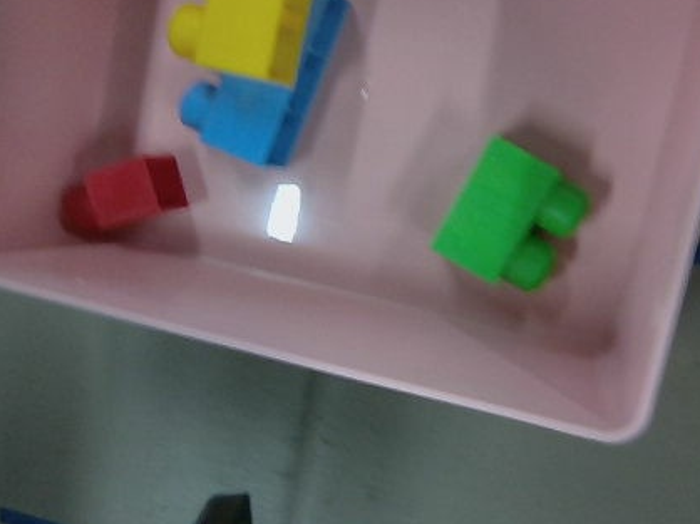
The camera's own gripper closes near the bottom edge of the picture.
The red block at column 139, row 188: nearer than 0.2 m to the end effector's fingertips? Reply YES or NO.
NO
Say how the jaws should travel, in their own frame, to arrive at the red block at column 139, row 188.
left by 0.162 m, up by 0.052 m, forward by 0.252 m
